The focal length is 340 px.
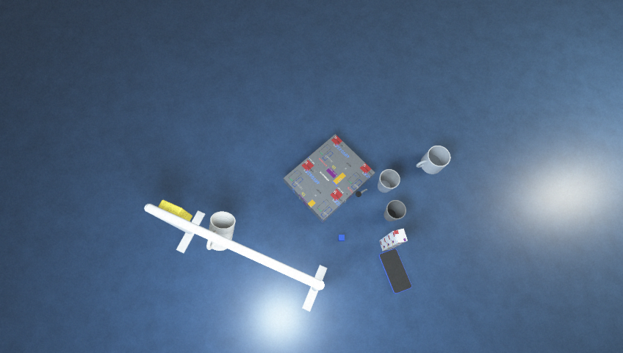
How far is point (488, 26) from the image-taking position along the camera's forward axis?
1632 millimetres

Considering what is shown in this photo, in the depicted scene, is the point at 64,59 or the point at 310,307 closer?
the point at 310,307

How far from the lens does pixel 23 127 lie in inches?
55.18

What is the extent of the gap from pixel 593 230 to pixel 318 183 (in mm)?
1078

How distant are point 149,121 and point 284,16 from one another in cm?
78.6

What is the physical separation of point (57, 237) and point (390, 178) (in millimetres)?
1263

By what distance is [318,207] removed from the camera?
4.163 feet

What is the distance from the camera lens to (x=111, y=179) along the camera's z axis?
1339mm

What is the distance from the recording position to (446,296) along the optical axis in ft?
4.029

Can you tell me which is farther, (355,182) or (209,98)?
(209,98)

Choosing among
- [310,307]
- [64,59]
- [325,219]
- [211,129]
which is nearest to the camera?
[310,307]

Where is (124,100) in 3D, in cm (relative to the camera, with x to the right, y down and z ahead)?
(-79.5, -32.3, 145.4)

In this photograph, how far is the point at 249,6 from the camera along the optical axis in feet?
5.361

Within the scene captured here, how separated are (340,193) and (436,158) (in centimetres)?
43.9

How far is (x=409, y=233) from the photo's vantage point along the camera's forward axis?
4.259ft

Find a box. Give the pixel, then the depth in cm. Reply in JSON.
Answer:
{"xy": [393, 240], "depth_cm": 110.8}

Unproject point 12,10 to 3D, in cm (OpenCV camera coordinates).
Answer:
(-139.0, -77.1, 159.3)

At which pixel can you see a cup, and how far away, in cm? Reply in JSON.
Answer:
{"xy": [394, 210], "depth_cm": 131.5}

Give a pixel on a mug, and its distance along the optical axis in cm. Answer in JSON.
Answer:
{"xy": [223, 223], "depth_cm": 103.2}

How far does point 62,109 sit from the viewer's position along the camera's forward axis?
4.698ft
